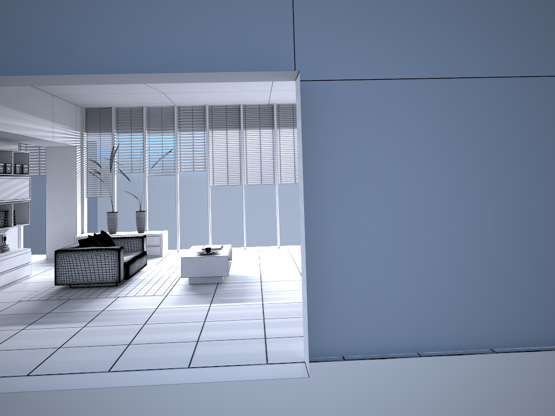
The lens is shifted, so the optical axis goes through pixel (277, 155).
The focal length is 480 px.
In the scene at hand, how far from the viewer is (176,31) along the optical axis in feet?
12.7

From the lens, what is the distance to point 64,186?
31.3 ft

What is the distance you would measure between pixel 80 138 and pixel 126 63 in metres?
6.65

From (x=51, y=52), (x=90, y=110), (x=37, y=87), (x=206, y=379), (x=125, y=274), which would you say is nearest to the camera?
(x=206, y=379)

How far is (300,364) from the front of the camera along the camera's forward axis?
3662mm

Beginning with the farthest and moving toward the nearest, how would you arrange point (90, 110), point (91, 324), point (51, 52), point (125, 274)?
point (90, 110) > point (125, 274) > point (91, 324) > point (51, 52)

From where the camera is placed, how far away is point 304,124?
12.8 ft

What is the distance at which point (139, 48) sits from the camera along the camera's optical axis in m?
3.86

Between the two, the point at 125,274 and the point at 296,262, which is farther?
the point at 296,262

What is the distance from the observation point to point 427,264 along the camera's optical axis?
3.87m

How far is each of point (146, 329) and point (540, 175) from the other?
385 centimetres

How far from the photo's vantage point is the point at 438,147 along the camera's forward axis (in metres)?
3.93

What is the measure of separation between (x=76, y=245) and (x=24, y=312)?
5.29ft

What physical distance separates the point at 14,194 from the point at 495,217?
23.3 feet

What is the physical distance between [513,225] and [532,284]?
1.65ft

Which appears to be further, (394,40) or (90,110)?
(90,110)

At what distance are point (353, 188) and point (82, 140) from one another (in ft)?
25.0

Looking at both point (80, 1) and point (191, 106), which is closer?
point (80, 1)

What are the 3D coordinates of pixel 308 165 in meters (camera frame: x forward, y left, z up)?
(3.87, -0.25, -0.09)

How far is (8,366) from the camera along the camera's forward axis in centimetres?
378

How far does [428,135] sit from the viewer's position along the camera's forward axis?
393cm

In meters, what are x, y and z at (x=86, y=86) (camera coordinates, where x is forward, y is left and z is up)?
(7.87, 3.15, 1.13)

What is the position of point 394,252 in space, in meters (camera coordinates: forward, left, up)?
(3.87, -0.95, -0.79)
